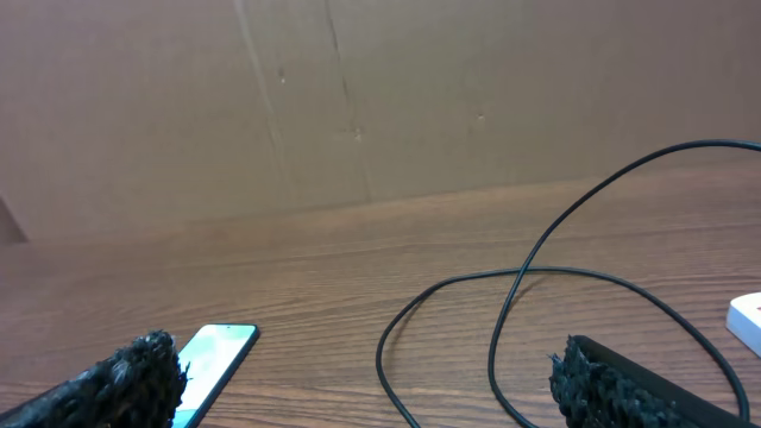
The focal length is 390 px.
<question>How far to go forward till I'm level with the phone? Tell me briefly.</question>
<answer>Something like 8.8 inches.</answer>
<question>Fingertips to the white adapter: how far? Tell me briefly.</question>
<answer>Around 13.1 inches to the white adapter.</answer>
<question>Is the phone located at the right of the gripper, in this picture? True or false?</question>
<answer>False</answer>
